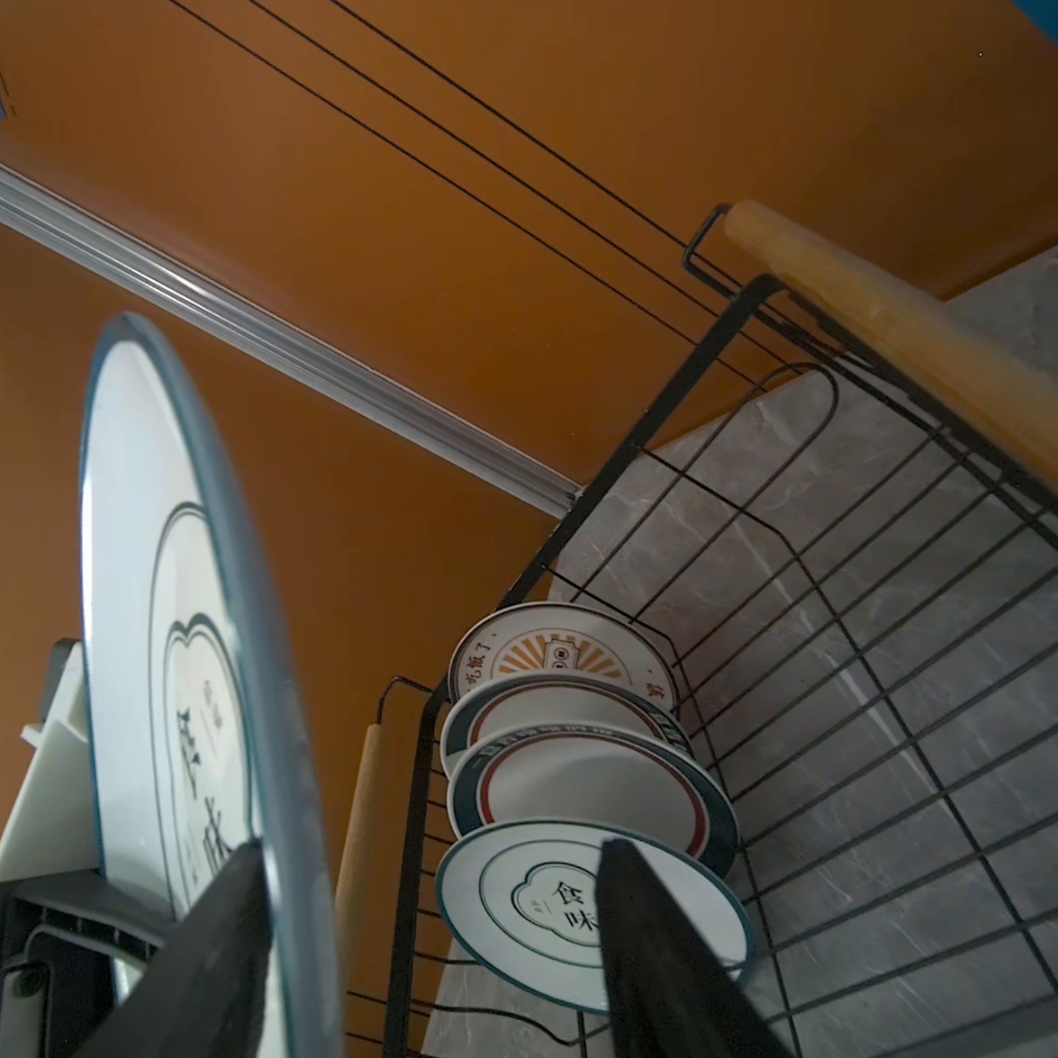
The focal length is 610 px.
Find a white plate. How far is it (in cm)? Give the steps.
Location: (546, 636)
Endpoints: (457, 647), (662, 661)
Size in the image = sqrt((662 - 457)**2 + (661 - 647)**2) = 205 px
Actual size ~ 15.6 cm
Distance = focal length * actual size / size in the image = 610 * 15.6 / 205 = 46.4 cm
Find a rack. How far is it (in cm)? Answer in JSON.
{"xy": [1019, 771], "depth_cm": 27.3}
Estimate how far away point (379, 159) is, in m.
0.509
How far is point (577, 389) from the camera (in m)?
0.683
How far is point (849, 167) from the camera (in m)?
0.385
